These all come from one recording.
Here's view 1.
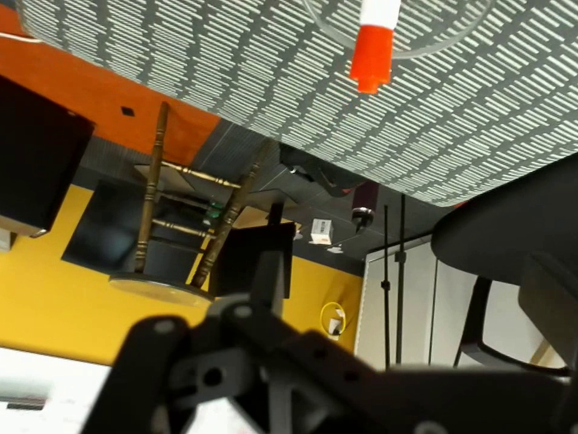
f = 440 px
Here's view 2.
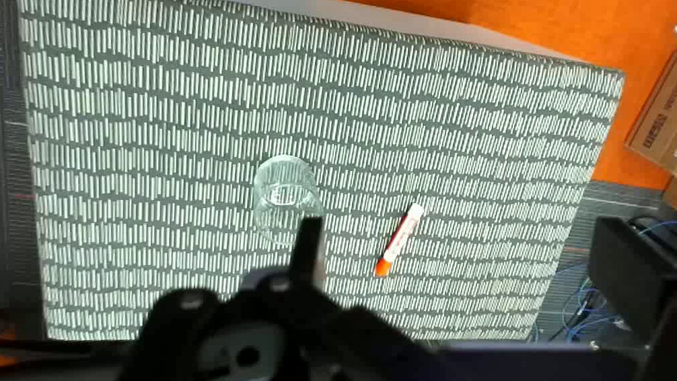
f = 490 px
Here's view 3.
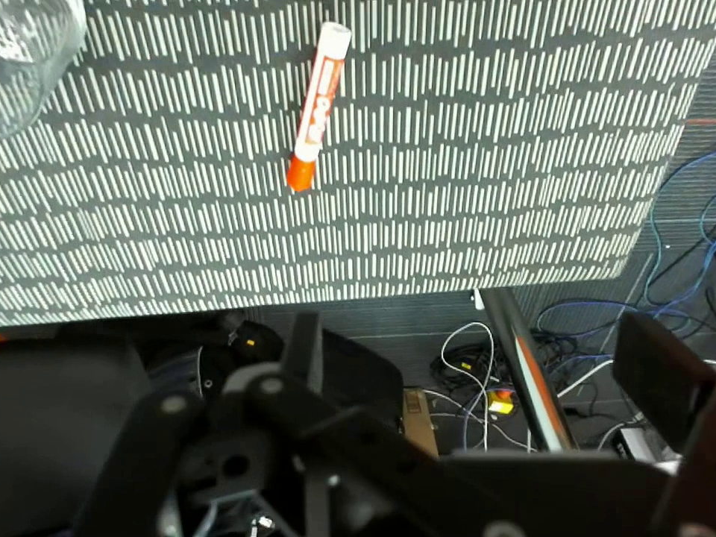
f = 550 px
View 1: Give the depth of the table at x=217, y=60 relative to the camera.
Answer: Roughly 36.9 centimeters.
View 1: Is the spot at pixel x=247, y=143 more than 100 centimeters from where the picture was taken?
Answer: Yes.
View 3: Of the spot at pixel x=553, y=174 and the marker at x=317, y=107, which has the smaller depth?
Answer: That would be the marker at x=317, y=107.
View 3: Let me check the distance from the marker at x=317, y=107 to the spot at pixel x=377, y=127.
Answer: I'd say 5.4 centimeters.
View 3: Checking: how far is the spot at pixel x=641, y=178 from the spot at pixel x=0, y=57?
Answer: Around 46.9 centimeters, point to point.
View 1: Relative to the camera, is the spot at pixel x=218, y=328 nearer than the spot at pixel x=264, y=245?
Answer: Yes.
